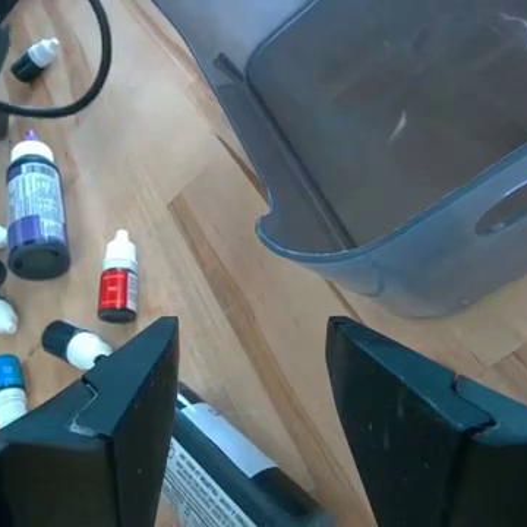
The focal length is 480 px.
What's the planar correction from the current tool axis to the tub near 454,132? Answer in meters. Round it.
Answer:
0.08 meters to the right, 0.04 meters up
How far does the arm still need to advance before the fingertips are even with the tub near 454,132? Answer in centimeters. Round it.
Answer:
9 centimeters
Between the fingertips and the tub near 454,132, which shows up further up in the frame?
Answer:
the tub near 454,132
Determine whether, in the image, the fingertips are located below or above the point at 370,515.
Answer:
above
